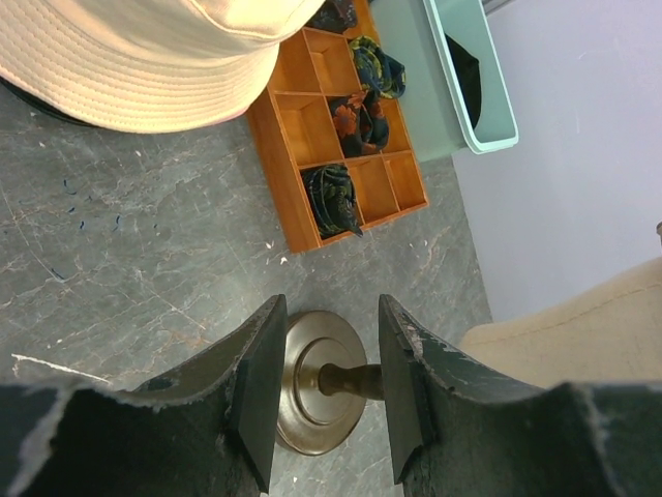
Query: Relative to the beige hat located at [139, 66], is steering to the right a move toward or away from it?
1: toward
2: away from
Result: 2
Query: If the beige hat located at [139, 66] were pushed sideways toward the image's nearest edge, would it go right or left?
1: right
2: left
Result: 2
